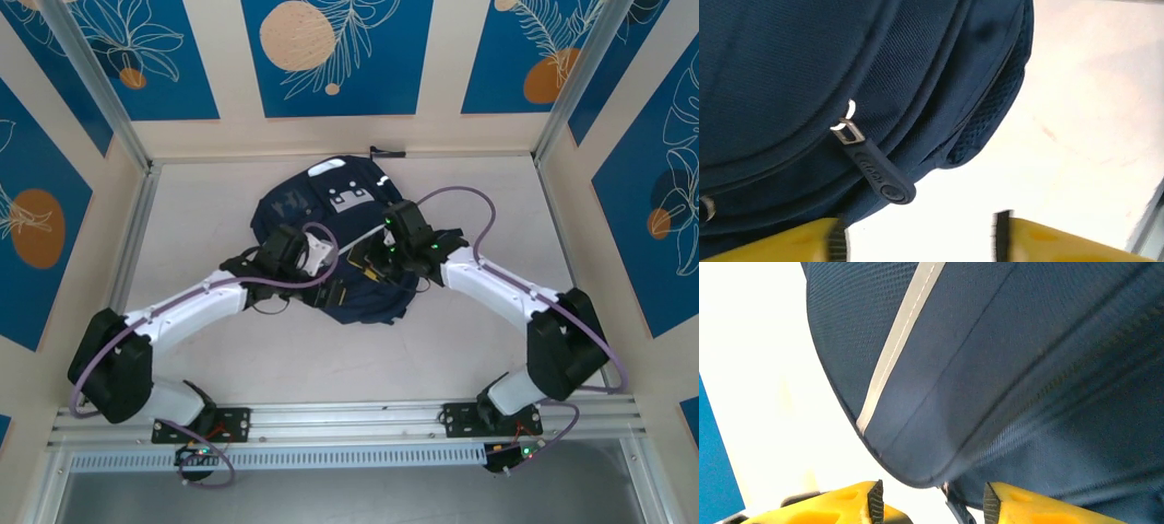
Question: What advance is still needed to bring the fingertips level with the bag at pixel x=754, y=15 in millimeters?
Answer: 23

Question: How much should the claw move across and up or down to aim at the bag at pixel x=754, y=15 in millimeters? Positive means left and up.
Answer: 42, 51

